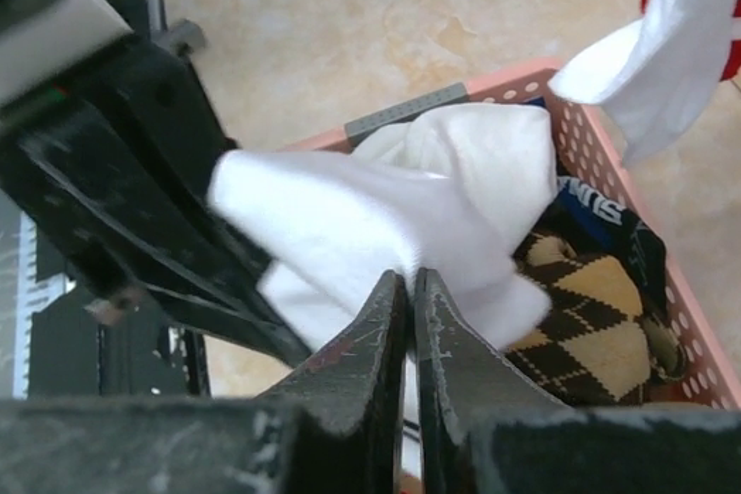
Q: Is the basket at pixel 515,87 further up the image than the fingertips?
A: Yes.
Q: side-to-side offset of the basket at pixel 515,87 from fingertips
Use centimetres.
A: It's 5.8cm right.
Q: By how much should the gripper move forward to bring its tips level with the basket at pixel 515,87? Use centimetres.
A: That'd be 22.2cm.
